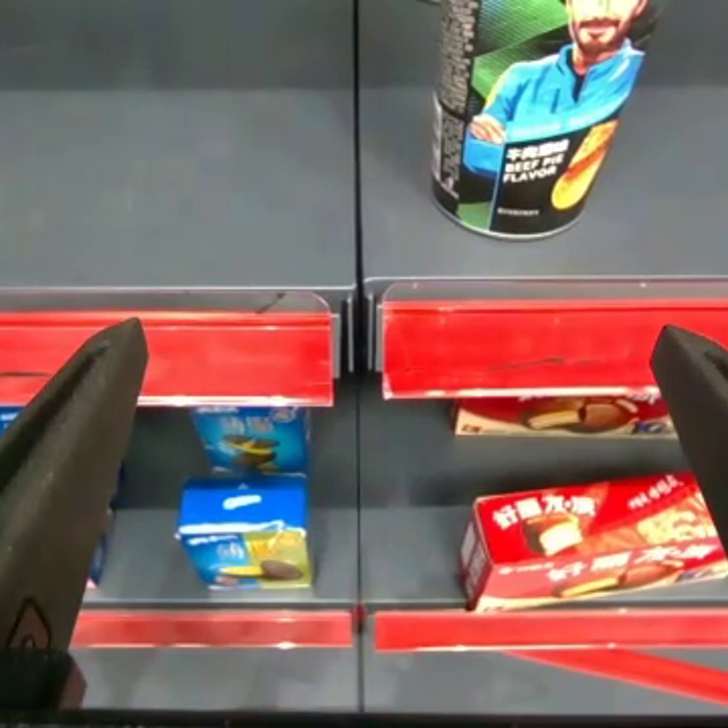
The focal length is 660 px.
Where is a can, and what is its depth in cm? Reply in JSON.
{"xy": [542, 57], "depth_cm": 22.1}
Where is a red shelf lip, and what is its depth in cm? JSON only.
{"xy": [231, 356], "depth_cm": 26.2}
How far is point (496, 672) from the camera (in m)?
0.80
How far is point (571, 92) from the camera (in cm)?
22.9
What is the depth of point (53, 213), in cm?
28.4
